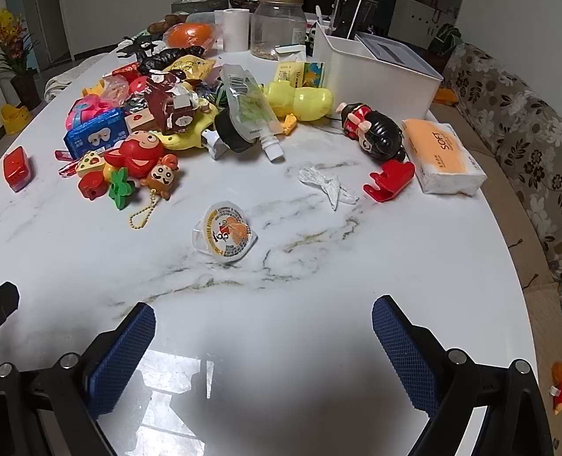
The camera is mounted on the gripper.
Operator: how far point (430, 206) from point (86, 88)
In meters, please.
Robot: ~0.543 m
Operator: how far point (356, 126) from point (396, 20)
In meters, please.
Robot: ~3.715 m
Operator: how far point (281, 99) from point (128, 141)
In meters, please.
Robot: ~0.182 m
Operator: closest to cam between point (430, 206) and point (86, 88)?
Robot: Point (430, 206)
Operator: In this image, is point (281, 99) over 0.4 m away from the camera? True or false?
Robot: False
